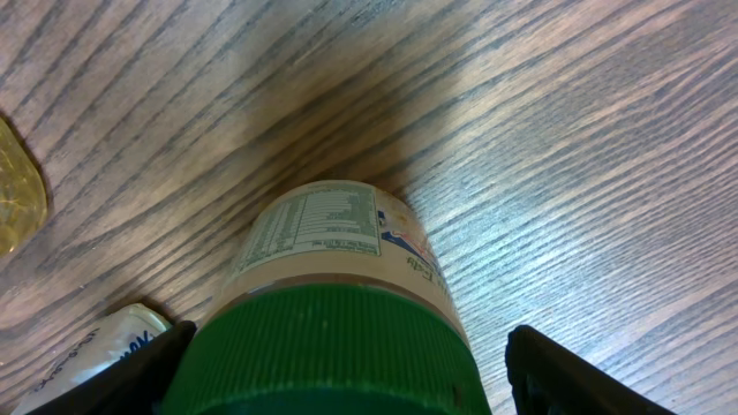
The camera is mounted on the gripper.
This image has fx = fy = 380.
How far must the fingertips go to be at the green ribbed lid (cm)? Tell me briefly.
Around 4.3 centimetres, I'd say.
